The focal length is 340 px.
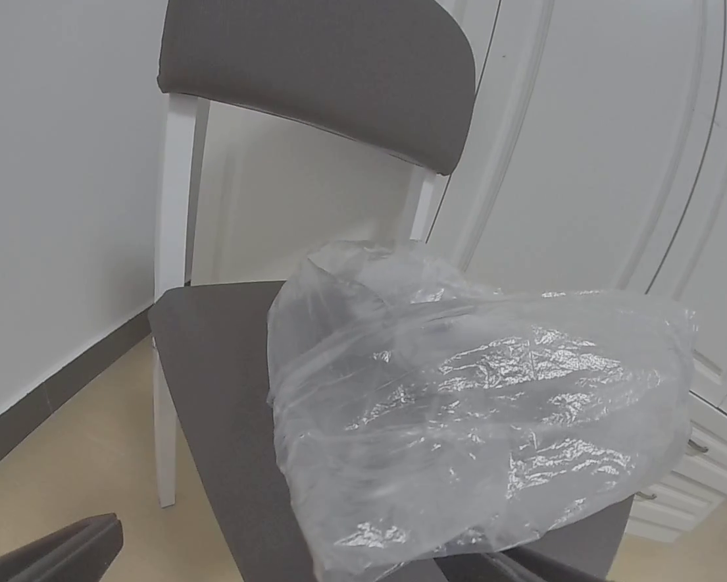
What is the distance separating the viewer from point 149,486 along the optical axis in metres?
0.46

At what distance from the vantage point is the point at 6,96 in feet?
0.95

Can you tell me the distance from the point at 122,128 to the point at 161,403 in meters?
0.57

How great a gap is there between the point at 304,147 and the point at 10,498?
2.592 feet

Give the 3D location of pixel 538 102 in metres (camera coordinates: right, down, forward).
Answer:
(0.267, -0.280, 0.472)

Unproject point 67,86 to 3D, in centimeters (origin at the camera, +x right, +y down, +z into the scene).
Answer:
(-45.8, -37.7, 39.6)

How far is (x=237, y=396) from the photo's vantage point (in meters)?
0.18

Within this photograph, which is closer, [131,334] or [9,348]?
[9,348]

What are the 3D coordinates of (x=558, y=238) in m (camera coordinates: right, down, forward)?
(0.314, -0.090, 0.537)

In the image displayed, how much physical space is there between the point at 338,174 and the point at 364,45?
234mm

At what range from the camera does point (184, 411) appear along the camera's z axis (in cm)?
16.8

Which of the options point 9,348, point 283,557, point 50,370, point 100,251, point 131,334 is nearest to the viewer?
point 283,557

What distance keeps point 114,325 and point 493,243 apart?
0.83m

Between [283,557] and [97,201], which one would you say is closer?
[283,557]

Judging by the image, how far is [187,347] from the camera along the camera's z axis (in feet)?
0.70

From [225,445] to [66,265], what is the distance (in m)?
0.61

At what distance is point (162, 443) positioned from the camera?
38.7 cm

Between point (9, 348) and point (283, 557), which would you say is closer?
point (283, 557)

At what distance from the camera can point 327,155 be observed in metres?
0.53

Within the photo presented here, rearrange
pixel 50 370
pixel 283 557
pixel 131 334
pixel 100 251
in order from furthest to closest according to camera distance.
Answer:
pixel 131 334
pixel 100 251
pixel 50 370
pixel 283 557

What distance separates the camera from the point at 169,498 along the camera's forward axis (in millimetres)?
436

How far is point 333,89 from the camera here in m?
0.31

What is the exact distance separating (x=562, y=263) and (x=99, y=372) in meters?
1.00
